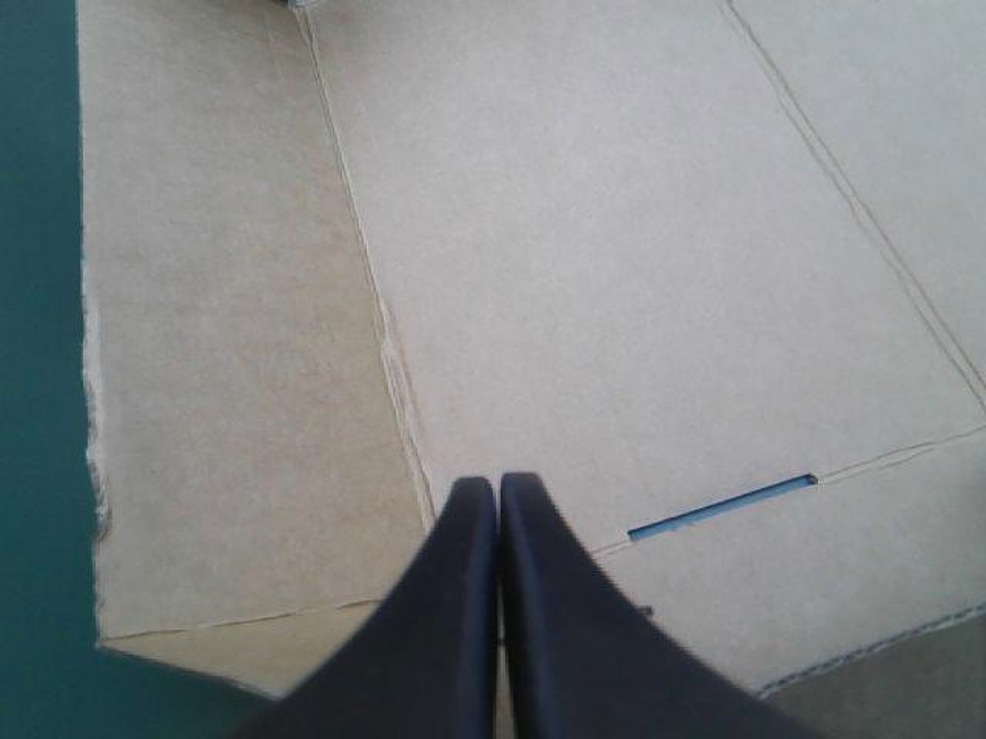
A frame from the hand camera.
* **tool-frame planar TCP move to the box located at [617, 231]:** 49 mm to the right, 5 mm up
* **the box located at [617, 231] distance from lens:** 289 mm
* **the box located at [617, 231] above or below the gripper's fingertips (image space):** above
